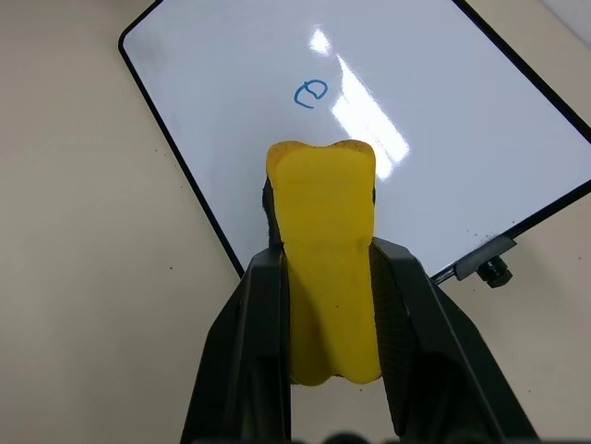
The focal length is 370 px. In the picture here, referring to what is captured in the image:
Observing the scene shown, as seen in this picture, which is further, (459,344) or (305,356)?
(305,356)

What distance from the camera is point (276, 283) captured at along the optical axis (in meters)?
0.078

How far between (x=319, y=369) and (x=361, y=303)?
0.019 metres

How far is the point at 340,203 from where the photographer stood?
0.318 feet

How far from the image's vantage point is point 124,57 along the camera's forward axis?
0.950 feet

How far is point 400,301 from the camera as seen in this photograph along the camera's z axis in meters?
0.071

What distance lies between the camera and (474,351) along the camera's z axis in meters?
0.063

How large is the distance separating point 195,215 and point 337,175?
0.577 feet

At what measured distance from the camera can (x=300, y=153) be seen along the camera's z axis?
0.331 ft

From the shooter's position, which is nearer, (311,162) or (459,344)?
(459,344)

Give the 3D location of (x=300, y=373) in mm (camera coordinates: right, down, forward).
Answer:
(2, 38, 90)

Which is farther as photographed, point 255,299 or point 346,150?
point 346,150

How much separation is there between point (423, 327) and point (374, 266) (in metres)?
0.028

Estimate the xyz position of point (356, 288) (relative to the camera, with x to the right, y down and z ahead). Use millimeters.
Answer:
(17, 17, 93)

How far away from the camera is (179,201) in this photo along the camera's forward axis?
25.7cm

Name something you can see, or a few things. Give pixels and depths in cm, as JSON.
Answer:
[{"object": "eraser", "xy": [324, 250], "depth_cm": 9.4}]

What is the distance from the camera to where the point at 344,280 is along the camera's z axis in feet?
0.305

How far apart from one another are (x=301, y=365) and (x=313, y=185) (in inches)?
1.83
